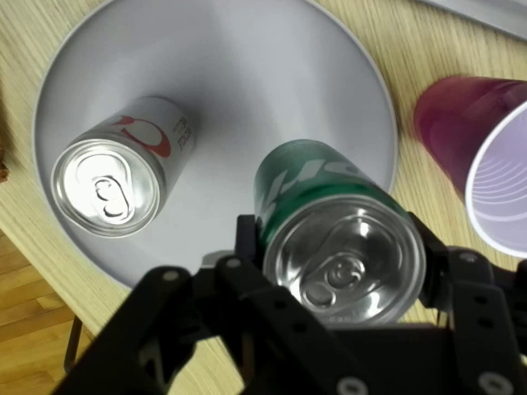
If only the right half of the picture were blacked out, would the silver can seen at (118, 168) be mostly blacked out too? no
If a horizontal line swept down the image from its top edge, which would it touch first, the green Sprite can seen at (340, 240) or the silver can seen at (118, 168)? the silver can
If the hand sits mid-frame, which side of it, left or right, has less room to spare because of the silver can seen at (118, 168)? left
